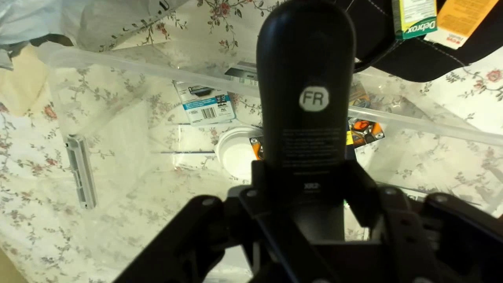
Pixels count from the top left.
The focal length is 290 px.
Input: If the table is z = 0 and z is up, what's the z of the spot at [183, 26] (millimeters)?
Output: It's 0 millimeters up.
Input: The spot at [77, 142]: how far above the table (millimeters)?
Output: It's 246 millimeters up.
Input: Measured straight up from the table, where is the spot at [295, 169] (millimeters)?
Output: Its height is 418 millimeters.
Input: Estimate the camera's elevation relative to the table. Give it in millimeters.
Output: It's 542 millimeters up.
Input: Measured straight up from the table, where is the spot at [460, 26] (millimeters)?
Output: It's 98 millimeters up.
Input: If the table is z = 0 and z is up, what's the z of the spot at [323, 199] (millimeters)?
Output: It's 419 millimeters up.
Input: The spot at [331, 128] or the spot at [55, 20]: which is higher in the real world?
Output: The spot at [331, 128] is higher.
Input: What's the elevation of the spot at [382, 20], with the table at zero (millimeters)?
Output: It's 60 millimeters up.
